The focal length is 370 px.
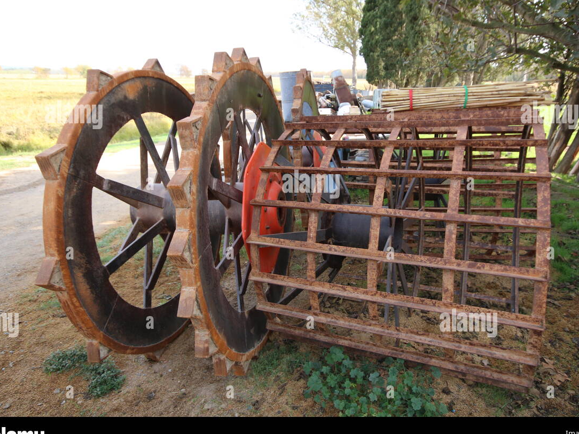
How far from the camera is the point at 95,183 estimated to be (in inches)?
120

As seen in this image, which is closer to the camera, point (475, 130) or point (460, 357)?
point (460, 357)

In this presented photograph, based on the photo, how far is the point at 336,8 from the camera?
102 feet

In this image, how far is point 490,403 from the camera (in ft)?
10.00

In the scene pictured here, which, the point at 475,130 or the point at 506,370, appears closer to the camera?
the point at 506,370

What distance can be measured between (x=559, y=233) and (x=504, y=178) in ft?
15.2

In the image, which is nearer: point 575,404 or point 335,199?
point 575,404

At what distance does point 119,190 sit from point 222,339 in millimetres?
1535

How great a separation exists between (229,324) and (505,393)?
2462mm

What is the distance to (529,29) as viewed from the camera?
20.5 feet

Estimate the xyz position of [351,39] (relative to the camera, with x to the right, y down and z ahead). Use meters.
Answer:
(5.89, -16.82, 34.17)

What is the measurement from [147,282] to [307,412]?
2.03 meters

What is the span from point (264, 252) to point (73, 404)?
2118mm

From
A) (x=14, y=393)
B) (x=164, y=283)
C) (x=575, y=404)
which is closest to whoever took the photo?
(x=575, y=404)

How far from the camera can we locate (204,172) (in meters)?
2.80

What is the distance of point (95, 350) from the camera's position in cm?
299

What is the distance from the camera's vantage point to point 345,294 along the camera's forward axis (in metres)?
3.03

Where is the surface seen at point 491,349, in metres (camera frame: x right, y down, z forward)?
(1.51, 0.99, 2.69)

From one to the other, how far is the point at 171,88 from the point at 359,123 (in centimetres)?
192

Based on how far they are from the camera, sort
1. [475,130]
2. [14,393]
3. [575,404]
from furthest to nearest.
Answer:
[475,130] → [14,393] → [575,404]

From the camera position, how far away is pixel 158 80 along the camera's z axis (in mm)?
3553

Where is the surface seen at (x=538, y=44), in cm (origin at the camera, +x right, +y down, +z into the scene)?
(619, -428, 867)

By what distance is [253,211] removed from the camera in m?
3.38
